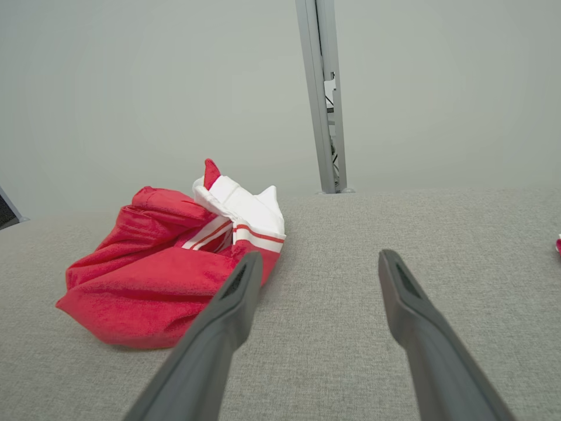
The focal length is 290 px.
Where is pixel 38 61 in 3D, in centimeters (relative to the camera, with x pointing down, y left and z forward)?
(-34.2, 55.7, 73.3)

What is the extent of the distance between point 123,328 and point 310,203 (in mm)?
266

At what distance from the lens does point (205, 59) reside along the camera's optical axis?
0.652 meters

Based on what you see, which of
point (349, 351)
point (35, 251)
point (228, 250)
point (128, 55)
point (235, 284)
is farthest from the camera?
point (128, 55)

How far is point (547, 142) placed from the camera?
563 mm

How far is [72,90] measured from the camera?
0.750 m

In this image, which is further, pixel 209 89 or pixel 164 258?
pixel 209 89

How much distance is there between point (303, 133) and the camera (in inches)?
26.76

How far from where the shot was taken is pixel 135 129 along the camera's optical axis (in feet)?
2.506

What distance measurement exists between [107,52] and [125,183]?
1.039 feet

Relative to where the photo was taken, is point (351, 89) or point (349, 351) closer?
point (349, 351)

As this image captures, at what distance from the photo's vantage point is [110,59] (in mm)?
696

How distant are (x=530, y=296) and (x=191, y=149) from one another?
2.396 ft

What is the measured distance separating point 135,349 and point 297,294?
0.130 metres

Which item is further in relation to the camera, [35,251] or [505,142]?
[505,142]

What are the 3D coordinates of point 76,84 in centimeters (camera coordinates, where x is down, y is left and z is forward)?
(-29.3, 47.3, 74.1)

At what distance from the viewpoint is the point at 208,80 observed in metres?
0.672

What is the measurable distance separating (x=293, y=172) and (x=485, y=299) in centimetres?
57.0

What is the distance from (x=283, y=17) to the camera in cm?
58.6

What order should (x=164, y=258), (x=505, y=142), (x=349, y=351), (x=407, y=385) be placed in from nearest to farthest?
1. (x=407, y=385)
2. (x=349, y=351)
3. (x=164, y=258)
4. (x=505, y=142)

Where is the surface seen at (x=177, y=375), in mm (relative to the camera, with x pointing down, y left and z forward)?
(36, 22, 62)

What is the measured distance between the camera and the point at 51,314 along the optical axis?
283 mm

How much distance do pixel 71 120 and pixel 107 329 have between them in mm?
766
